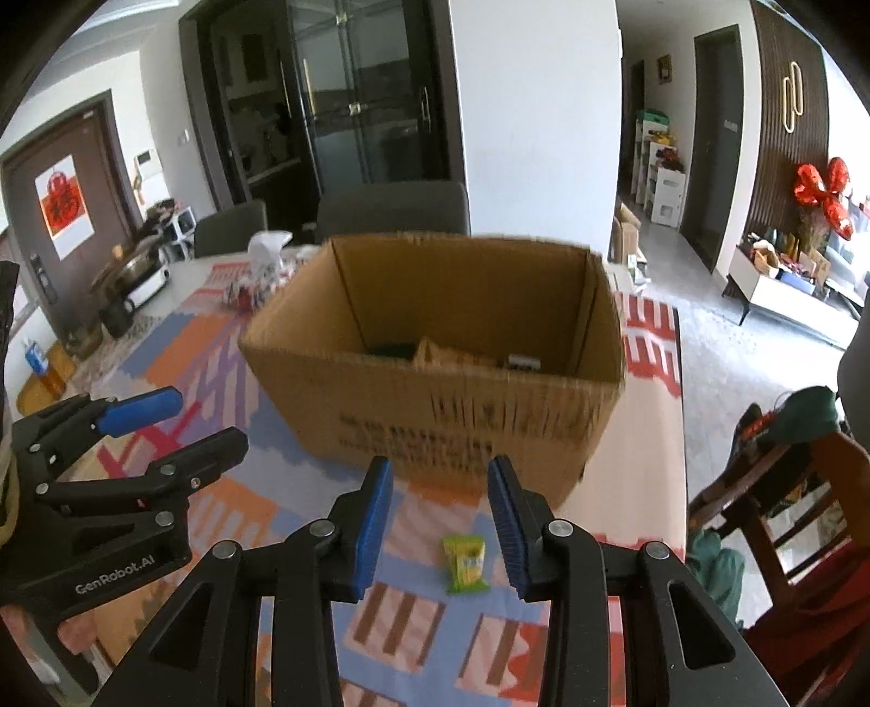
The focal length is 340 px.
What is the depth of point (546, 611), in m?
0.185
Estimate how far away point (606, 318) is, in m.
0.186
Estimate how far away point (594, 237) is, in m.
1.168
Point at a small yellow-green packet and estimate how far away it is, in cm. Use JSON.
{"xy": [463, 551], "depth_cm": 21.9}
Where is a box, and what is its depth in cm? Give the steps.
Pixel: (496, 298)
Edge pixels: (411, 479), (454, 237)
Size in the image = sqrt((454 - 411)^2 + (479 - 237)^2) = 246 px
Physical size ≈ 19.5 cm
Depth = focal length * physical size / size in the image = 340 * 19.5 / 246 = 27.0 cm
